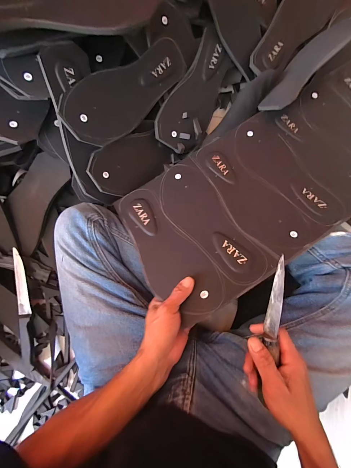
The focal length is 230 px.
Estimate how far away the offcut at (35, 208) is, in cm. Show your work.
Edge pixels: (65, 162), (21, 251)
Actual size: about 20.9 cm
Apparent size = sqrt((65 - 21)^2 + (251 - 162)^2) = 99 px
Distance from the camera = focal length * actual size / apparent size = 230 * 20.9 / 99 = 48.6 cm
